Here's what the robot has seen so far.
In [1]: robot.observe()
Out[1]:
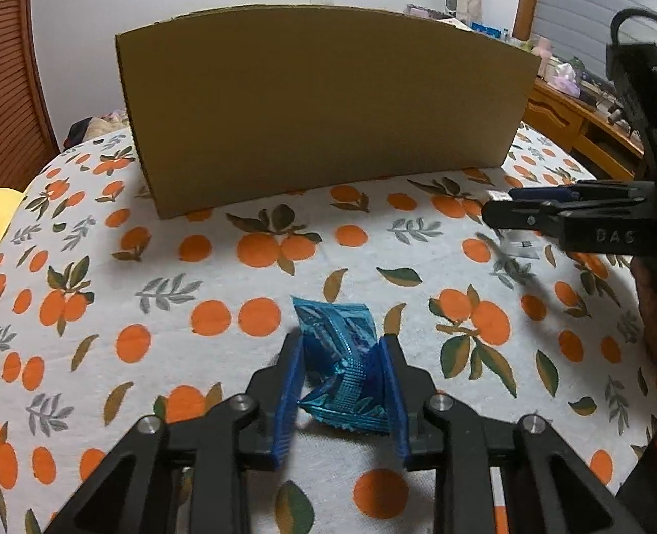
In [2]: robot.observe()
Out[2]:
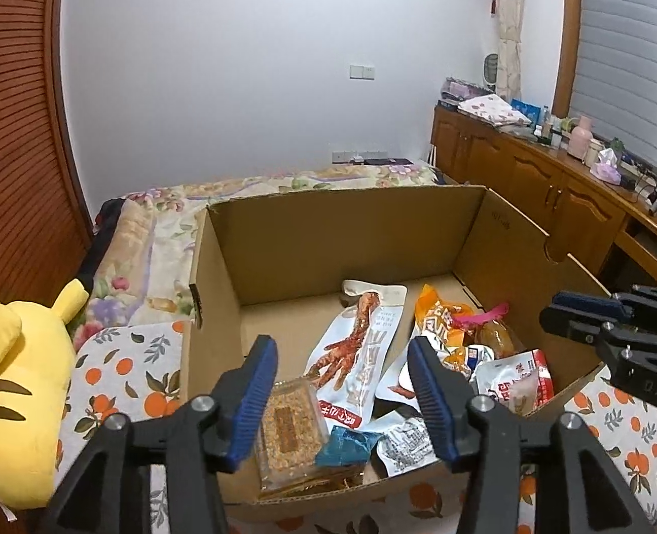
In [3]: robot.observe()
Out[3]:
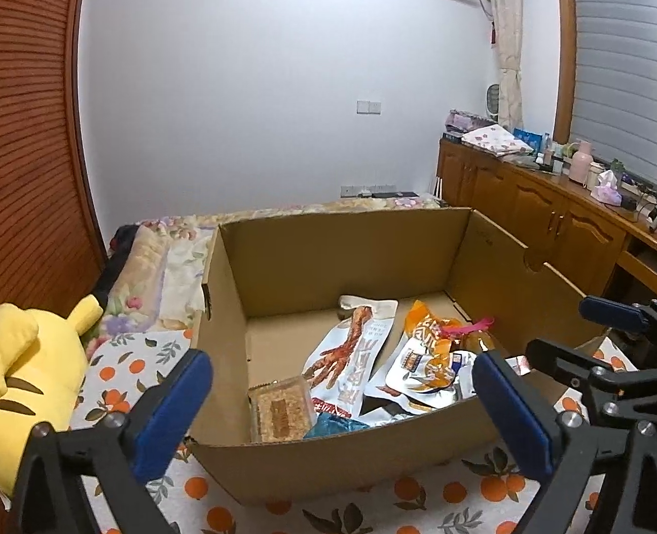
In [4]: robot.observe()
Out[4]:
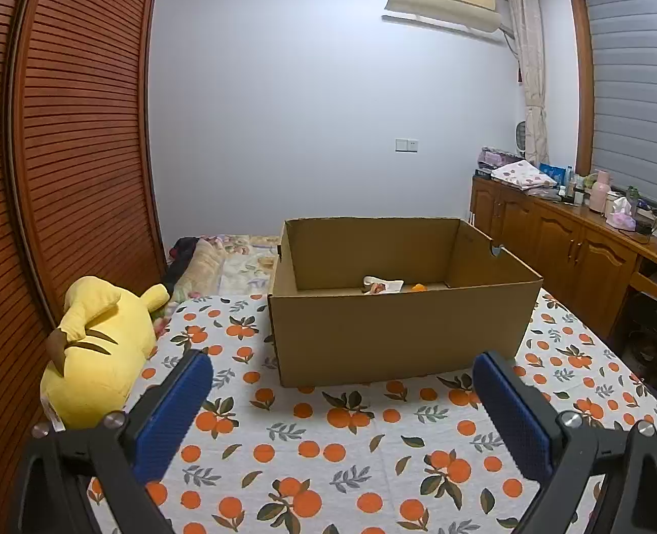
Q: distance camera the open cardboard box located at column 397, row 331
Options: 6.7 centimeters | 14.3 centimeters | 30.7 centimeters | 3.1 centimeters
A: 30.7 centimeters
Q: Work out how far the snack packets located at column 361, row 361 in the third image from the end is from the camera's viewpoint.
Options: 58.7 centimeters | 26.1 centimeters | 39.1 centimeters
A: 26.1 centimeters
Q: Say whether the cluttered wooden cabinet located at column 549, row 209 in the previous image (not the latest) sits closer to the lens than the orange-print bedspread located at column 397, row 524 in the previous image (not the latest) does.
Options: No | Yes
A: No
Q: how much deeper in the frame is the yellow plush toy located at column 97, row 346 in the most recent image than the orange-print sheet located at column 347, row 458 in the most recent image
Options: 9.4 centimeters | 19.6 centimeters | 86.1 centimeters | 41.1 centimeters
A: 19.6 centimeters
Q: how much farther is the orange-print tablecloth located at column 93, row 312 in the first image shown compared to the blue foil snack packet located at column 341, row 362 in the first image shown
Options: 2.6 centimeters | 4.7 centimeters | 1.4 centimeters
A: 2.6 centimeters
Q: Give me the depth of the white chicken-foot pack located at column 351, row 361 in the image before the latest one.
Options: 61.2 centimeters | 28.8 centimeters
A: 28.8 centimeters
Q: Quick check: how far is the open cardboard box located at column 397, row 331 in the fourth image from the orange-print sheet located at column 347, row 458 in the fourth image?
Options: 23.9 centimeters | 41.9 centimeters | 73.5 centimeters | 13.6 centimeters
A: 13.6 centimeters
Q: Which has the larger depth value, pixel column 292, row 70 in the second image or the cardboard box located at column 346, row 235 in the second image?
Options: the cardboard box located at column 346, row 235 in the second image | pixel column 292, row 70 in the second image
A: pixel column 292, row 70 in the second image
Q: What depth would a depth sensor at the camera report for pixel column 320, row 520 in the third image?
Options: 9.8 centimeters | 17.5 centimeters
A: 17.5 centimeters
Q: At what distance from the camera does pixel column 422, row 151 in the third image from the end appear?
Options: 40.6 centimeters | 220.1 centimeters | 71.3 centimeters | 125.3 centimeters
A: 220.1 centimeters
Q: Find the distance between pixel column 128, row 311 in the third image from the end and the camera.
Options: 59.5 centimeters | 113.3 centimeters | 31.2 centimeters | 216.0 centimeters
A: 59.5 centimeters
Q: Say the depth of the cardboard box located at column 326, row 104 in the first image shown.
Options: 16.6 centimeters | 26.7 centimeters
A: 16.6 centimeters
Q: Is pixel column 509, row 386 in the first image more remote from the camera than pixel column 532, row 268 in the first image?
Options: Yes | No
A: No
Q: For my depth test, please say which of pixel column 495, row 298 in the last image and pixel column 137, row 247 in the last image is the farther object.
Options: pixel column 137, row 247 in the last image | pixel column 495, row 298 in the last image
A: pixel column 137, row 247 in the last image
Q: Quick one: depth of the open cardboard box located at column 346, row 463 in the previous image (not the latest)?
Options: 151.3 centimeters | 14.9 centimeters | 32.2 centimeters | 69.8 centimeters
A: 14.9 centimeters
